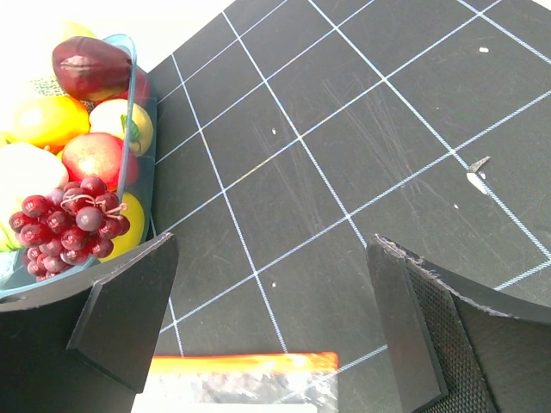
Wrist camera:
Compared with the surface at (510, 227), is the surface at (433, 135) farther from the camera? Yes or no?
yes

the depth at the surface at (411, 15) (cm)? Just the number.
35.6

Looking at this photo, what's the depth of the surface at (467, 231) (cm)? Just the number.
25.7

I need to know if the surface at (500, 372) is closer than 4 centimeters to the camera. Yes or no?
no

